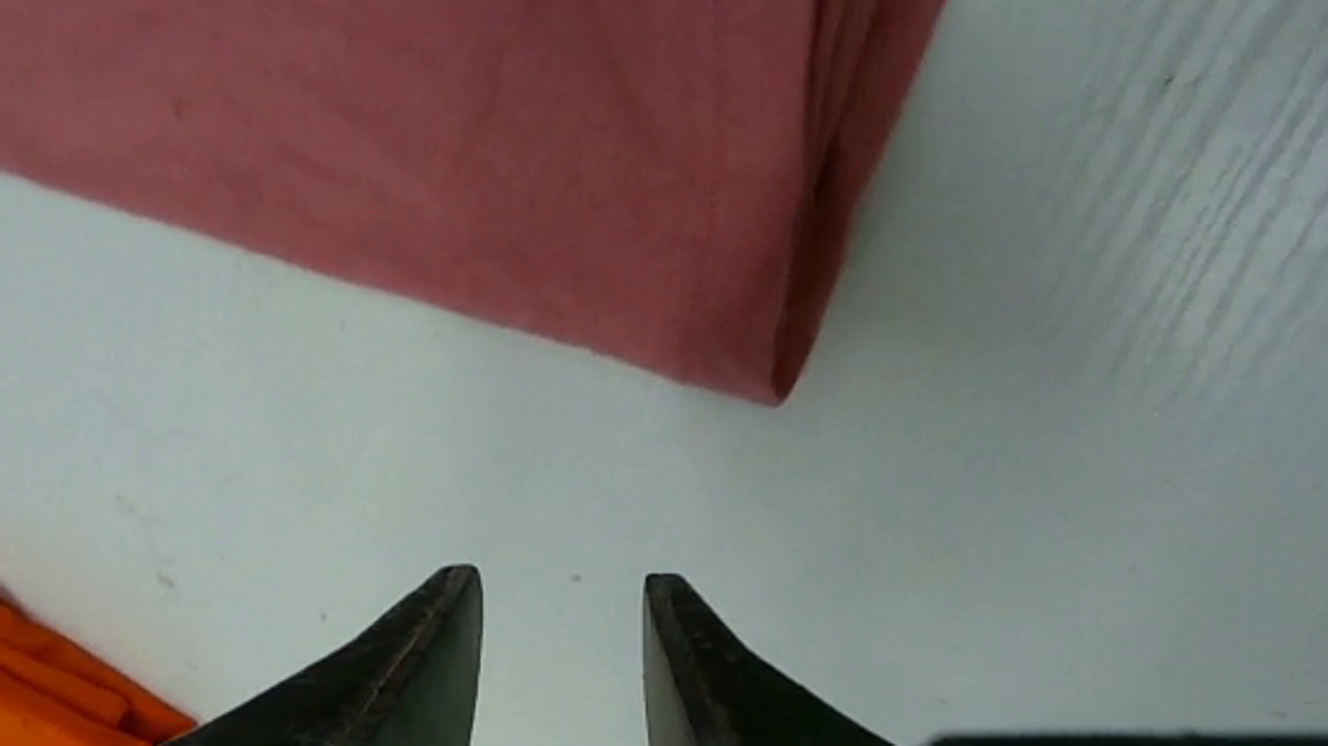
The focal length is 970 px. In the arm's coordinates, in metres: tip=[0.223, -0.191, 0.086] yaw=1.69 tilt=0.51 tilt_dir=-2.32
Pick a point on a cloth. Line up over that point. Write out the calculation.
Cloth: at (565, 107)
Where the gripper would land: (692, 403)
Error right in the picture ≈ -0.027 m
Error up in the picture ≈ 0.061 m
Picture right, in the arm's axes = (cos(yaw), sin(yaw)) = (cos(1.69), sin(1.69)) = (-0.119, 0.993)
Picture up, in the arm's axes = (-sin(yaw), cos(yaw)) = (-0.993, -0.119)
Move = error right * picture right + error up * picture up = -0.027 * (-0.119, 0.993) + 0.061 * (-0.993, -0.119) = (-0.057, -0.034) m
Target = tip + move = (0.223, -0.191) + (-0.057, -0.034) = (0.166, -0.225) m
Length of the move = sqrt((-0.057)^2 + (-0.034)^2) = 0.066 m
Lined up before moving (within 0.02 m)? 0.066 >= 0.02, so no
